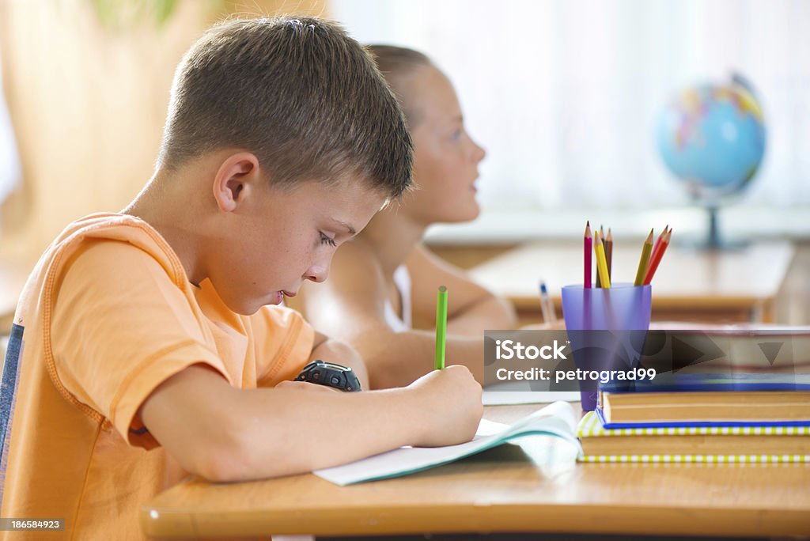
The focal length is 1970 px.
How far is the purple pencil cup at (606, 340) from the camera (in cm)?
168.7
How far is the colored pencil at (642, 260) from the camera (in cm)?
168.9
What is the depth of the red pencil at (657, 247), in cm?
171.3
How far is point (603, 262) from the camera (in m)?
1.694
